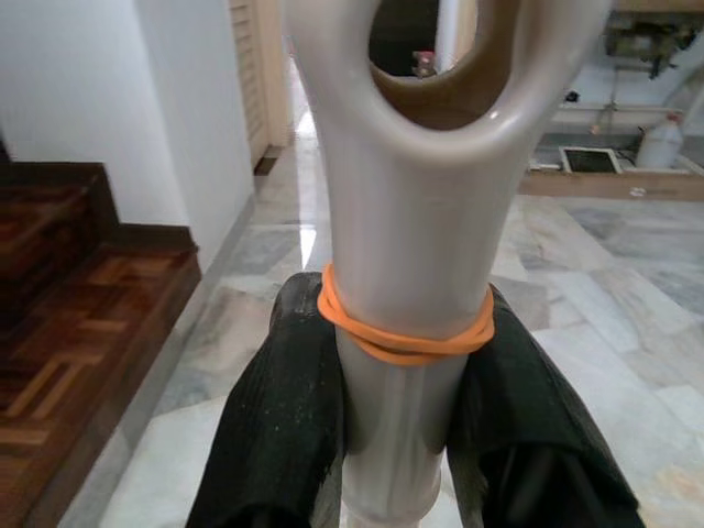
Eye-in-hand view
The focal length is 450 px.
Question: Can you tell if the spot at 128,34 is closer to the camera than the spot at 176,140?
Answer: yes

Question: Range to the spot at 681,430? Tell me briefly.
Answer: Estimated at 96.0 cm.

Question: what depth is the spot at 153,413 at
Tell me briefly.
Answer: Roughly 98.0 cm.

Question: Which is the closer of the two, the spot at 153,366 or the spot at 337,256? Tell me briefly.
Answer: It's the spot at 337,256.

Question: From this vantage point, how far off is the spot at 144,98? Tell me briefly.
Answer: About 98.2 cm.

